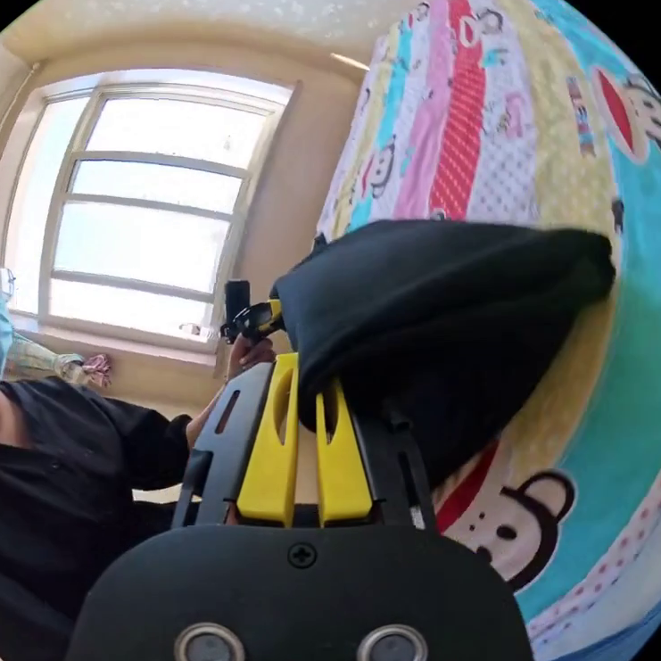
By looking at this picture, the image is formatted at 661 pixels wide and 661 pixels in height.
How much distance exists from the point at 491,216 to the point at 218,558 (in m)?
0.44

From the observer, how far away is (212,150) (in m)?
1.29

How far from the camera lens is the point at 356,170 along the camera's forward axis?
0.79 metres

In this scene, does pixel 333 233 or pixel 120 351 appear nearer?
pixel 333 233

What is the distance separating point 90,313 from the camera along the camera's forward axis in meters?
1.23

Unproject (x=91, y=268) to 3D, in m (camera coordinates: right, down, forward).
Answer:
(-1.576, -0.492, 1.172)

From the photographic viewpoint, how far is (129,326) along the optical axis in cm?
134.0

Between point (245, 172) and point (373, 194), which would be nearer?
point (373, 194)

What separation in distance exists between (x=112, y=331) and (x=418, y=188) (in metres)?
1.86

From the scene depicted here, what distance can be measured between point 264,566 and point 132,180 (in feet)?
6.45

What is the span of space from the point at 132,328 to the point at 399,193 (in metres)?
1.71

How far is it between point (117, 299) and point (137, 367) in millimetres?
504

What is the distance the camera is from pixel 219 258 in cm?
149.3

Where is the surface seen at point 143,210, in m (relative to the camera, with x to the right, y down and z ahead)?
(-1.158, -0.824, 1.229)

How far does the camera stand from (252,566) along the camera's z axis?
0.04 m

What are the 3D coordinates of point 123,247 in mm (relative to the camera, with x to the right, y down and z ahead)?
(-1317, -597, 1240)

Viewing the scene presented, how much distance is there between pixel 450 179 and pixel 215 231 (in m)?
1.45

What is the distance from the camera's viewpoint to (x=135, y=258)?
128.9 cm

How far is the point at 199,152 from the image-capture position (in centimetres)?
126.7

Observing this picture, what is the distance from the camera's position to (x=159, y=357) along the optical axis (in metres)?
1.35

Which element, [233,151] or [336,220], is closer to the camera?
[336,220]
